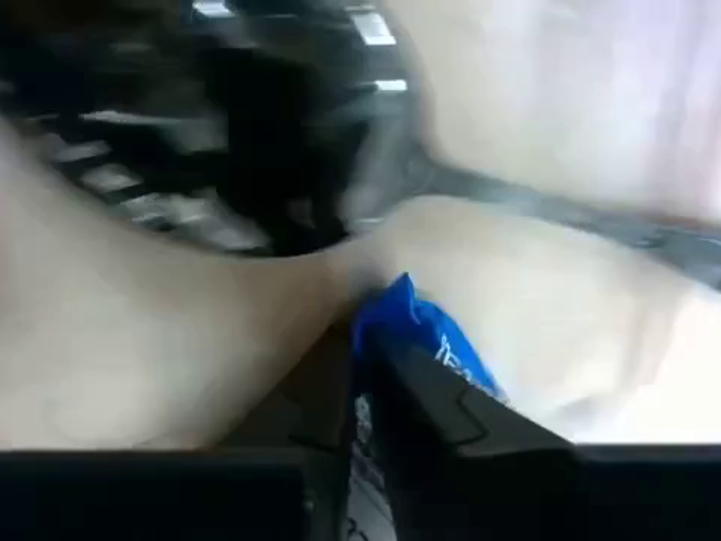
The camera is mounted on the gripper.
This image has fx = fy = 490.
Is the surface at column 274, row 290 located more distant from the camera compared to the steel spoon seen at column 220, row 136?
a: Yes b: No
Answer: a: Yes
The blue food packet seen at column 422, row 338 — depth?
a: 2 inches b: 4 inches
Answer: b: 4 inches
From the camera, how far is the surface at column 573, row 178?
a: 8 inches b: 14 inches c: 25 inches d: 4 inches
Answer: d: 4 inches
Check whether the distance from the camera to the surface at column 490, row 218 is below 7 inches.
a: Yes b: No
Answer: a: Yes
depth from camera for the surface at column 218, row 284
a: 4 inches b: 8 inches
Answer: a: 4 inches
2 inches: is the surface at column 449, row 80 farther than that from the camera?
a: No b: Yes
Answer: b: Yes
